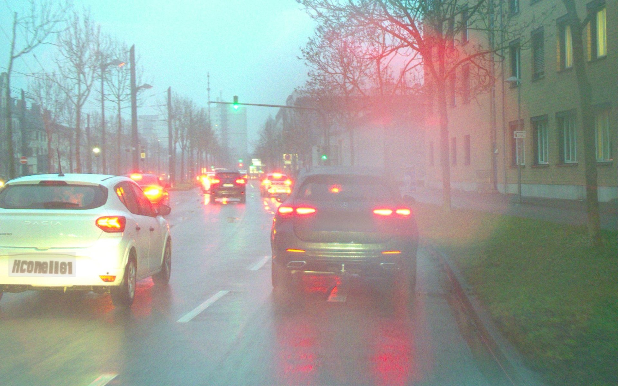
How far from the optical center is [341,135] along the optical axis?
43.1ft

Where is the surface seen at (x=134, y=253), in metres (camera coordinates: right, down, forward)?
(-1.80, 0.67, 11.52)

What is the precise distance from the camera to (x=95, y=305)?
1124 cm

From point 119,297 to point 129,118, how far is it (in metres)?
1.84

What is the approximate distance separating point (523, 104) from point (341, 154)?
3712 cm

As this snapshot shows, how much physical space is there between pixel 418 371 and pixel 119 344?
145 inches

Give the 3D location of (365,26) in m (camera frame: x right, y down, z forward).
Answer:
(1.60, -4.41, 30.05)

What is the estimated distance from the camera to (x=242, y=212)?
43.2 feet

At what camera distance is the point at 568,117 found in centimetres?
4243

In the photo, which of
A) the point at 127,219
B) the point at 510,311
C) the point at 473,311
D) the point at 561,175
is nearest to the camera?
the point at 510,311

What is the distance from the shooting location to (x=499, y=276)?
1426cm

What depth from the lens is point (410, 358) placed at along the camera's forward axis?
42.6 feet

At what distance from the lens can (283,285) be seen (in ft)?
43.1

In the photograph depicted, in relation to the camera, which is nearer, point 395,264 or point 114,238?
point 114,238

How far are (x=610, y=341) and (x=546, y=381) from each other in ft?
4.97

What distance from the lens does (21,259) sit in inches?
439

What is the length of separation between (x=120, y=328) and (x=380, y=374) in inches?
131

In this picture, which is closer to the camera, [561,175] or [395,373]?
[395,373]

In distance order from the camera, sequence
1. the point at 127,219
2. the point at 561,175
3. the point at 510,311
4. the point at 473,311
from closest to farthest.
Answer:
the point at 510,311, the point at 127,219, the point at 473,311, the point at 561,175

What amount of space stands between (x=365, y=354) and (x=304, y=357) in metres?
0.72

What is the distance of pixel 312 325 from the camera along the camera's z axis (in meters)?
13.0

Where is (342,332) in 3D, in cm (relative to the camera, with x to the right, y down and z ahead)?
(42, 168, 1301)

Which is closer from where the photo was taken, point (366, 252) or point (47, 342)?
point (47, 342)
